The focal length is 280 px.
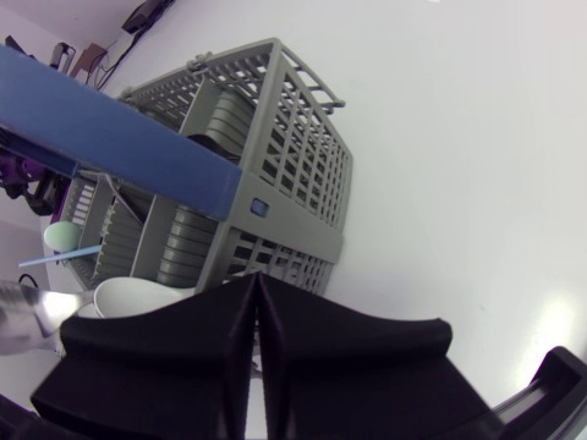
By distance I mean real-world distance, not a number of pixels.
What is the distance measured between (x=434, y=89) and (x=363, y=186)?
101 millimetres

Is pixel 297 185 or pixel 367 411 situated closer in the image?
pixel 367 411

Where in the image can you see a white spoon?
(136,293)

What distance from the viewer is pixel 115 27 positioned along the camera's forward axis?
104.6cm

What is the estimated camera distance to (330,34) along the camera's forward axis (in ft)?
0.825

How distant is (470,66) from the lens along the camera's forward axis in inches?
6.67

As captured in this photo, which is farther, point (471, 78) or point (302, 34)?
point (302, 34)

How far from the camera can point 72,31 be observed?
3.759ft

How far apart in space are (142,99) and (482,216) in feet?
0.833

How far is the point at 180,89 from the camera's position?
15.2cm

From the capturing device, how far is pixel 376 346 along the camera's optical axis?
1.67 inches

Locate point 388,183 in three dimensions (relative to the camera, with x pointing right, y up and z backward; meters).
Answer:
(0.067, 0.025, -0.187)

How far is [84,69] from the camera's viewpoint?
1.418 meters

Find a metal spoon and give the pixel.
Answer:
[3, 311]

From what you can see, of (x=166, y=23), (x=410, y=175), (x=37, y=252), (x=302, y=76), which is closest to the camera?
(x=410, y=175)

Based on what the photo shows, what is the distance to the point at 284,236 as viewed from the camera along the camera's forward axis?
0.375 ft

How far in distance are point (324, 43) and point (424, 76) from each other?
12.0 cm

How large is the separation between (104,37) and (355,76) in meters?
1.940

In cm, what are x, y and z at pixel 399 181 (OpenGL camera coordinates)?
(7.4, 2.6, -18.3)
